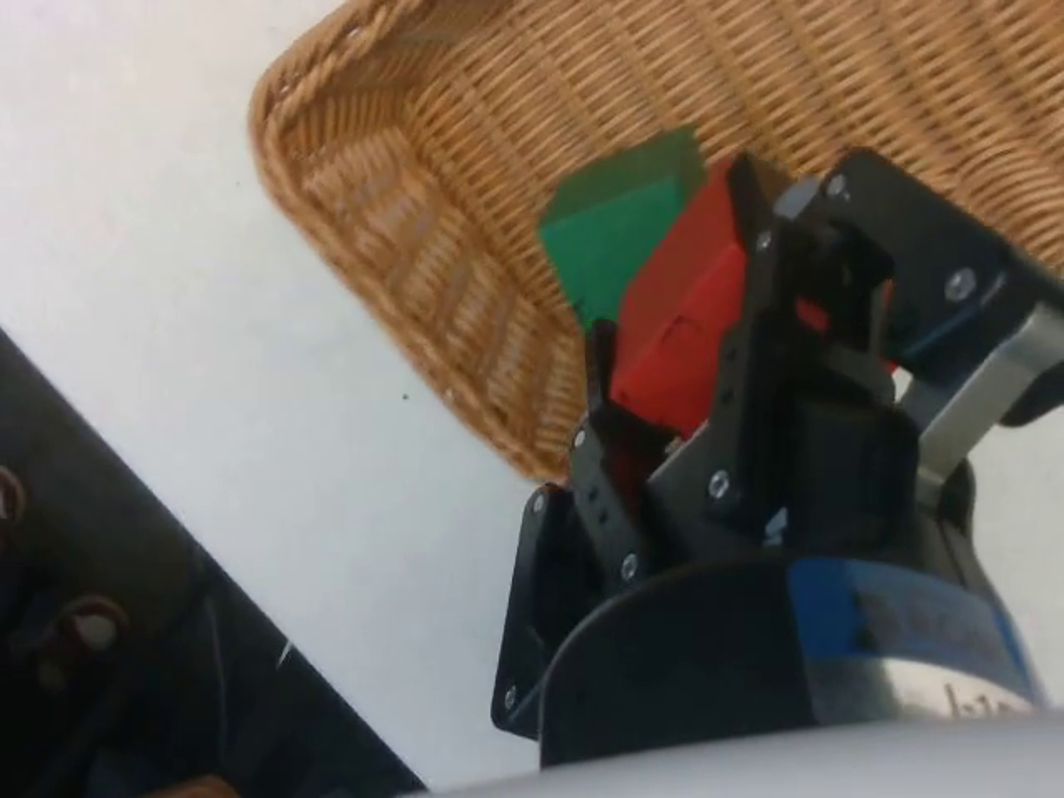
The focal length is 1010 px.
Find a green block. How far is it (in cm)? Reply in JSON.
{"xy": [610, 211], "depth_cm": 32.1}
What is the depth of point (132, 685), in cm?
106.8
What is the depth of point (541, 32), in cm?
34.8
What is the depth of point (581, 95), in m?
0.358
